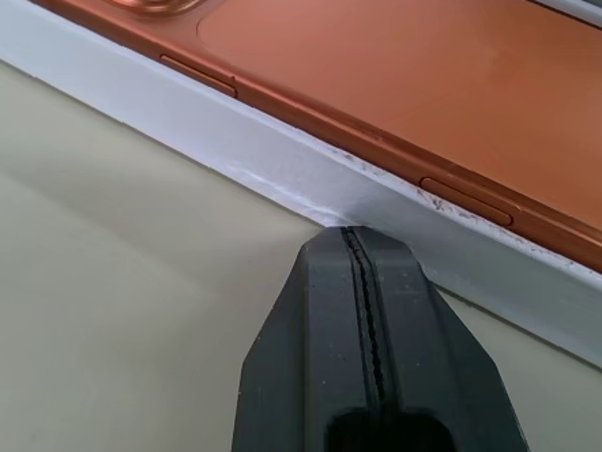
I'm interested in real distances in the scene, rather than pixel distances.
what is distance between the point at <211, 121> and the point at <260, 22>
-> 2.3 cm.
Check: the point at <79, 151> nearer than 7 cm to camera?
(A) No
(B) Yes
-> (A) No
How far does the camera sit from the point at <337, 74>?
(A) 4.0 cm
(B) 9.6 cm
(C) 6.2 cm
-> (B) 9.6 cm
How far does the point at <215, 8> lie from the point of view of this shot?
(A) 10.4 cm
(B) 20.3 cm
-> (A) 10.4 cm
